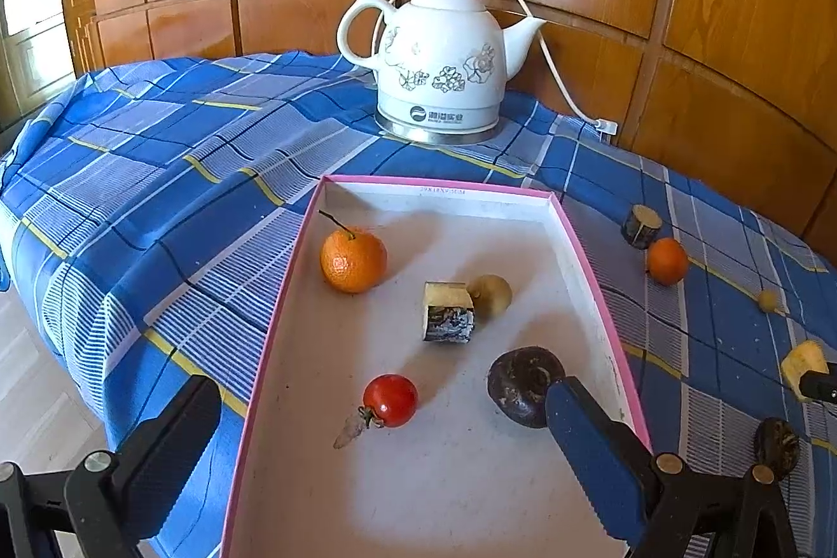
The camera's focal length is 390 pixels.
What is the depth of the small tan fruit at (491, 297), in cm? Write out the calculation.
Physical size ≈ 2.5 cm
Endpoints: (484, 275), (498, 316)
Size in pixels = √((498 − 484)² + (316 − 275)²) = 43 px
Depth = focal length × physical size ÷ size in pixels = 390 × 2.5 ÷ 43 = 22.7 cm
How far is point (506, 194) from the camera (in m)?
0.293
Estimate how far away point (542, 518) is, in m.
0.146
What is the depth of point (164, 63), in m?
0.655
